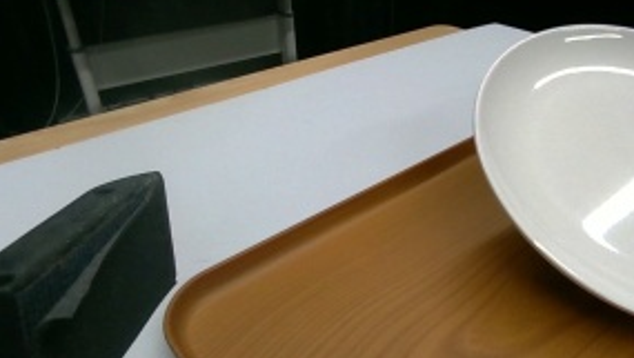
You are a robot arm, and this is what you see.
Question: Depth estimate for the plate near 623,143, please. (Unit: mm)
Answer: 277

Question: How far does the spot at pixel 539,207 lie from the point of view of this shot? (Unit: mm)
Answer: 249

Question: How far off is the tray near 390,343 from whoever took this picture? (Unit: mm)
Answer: 232

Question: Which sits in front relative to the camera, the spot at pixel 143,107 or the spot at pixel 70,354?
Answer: spot at pixel 70,354

